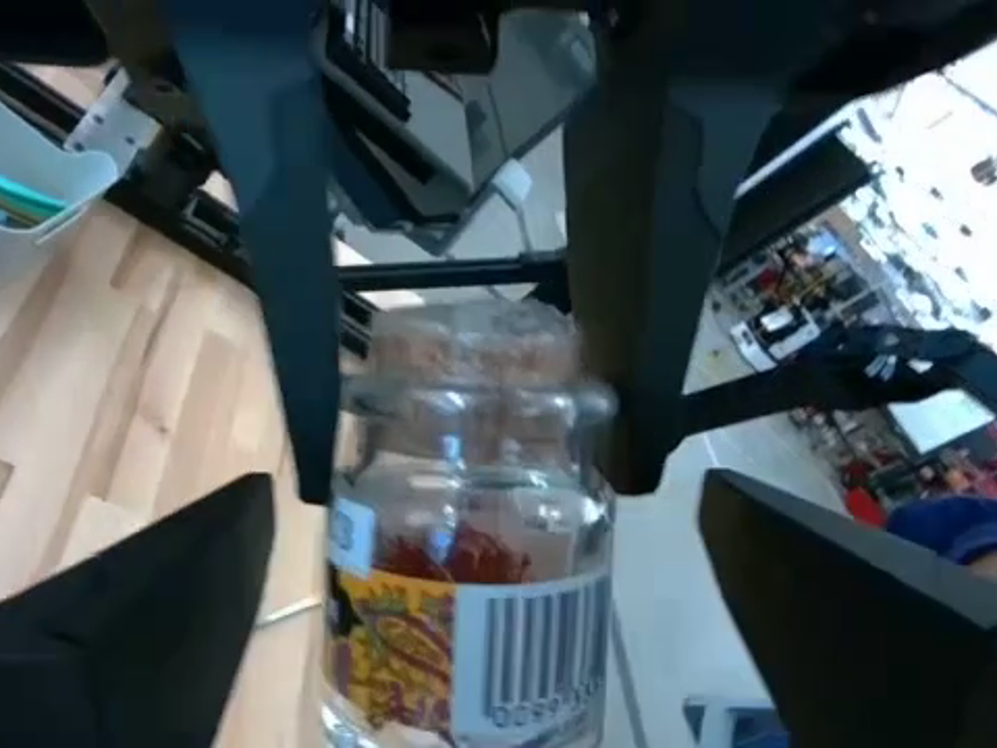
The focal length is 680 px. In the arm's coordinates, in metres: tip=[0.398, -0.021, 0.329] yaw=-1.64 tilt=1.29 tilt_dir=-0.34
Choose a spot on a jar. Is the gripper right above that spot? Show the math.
Jar: pixel (470, 522)
Where the gripper would land: (489, 497)
Error right in the picture ≈ -0.020 m
Error up in the picture ≈ -0.022 m
Picture right, in the arm's axes = (cos(yaw), sin(yaw)) = (cos(-1.64), sin(-1.64)) = (-0.069, -0.998)
Picture up, in the arm's axes = (-sin(yaw), cos(yaw)) = (0.998, -0.069)
Move = error right × picture right + error up × picture up = -0.020 × (-0.069, -0.998) + (-0.022) × (0.998, -0.069) = (-0.021, 0.021) m
New position = tip + move = (0.398, -0.021) + (-0.021, 0.021) = (0.377, 0.000) m
Distance to move = √((-0.021)² + 0.021²) = 0.030 m
Lined up (within 0.02 m)? 0.030 ≥ 0.02, so no
